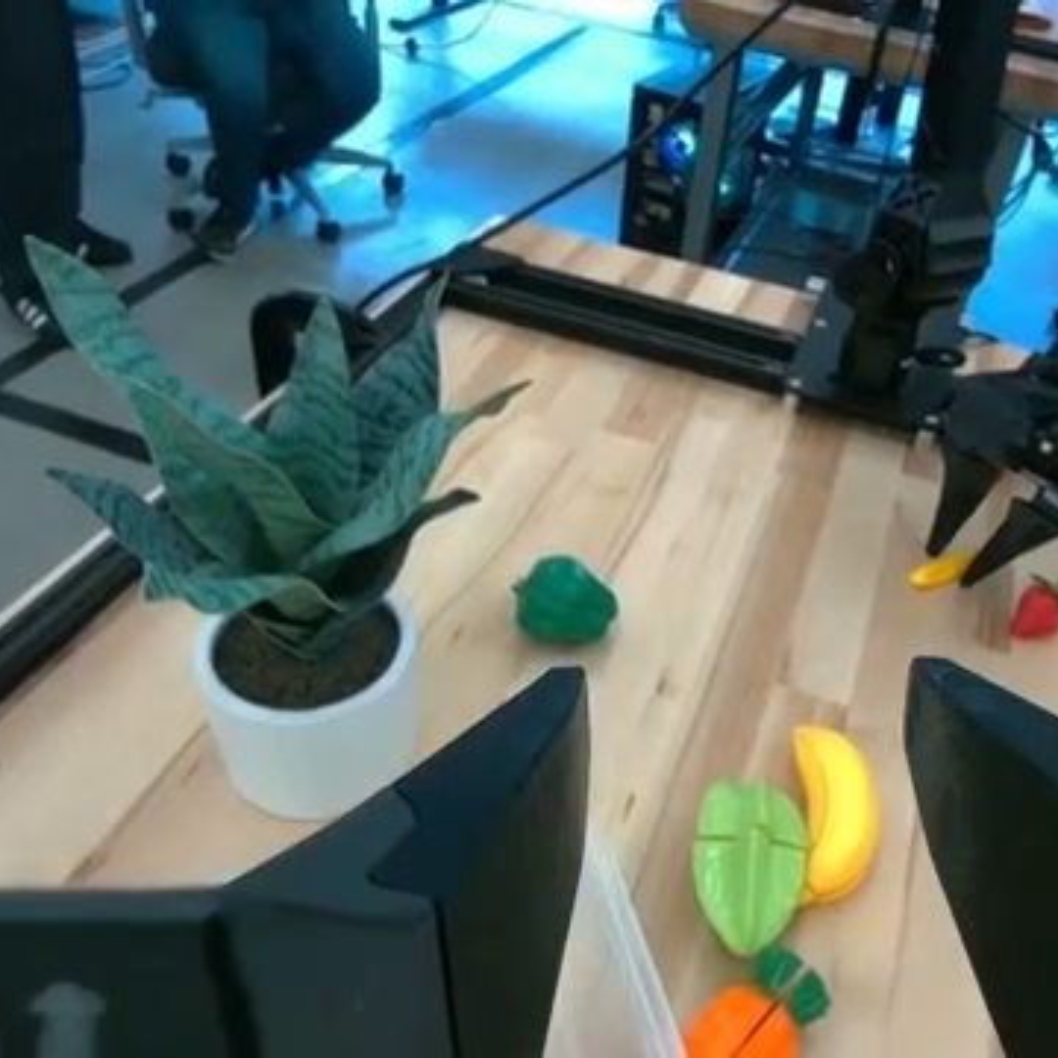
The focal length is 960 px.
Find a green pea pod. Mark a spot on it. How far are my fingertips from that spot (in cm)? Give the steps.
Where the fingertips would meet: pixel (744, 705), depth ≈ 11.0 cm
Green pea pod: pixel (753, 836), depth ≈ 42.1 cm
Ahead = object depth - fingertip depth = 42.1 - 11.0 = 31.1 cm
Right of the fingertips ≈ 3.3 cm
Down from the fingertips ≈ 11.2 cm
Total distance = √(ahead² + right² + down²) = √(31.1² + 3.3² + 11.2²) = 33.2 cm
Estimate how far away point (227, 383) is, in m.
2.148
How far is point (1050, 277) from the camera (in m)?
2.915
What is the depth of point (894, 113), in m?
3.225
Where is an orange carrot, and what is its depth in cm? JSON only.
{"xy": [736, 1018], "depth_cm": 36.2}
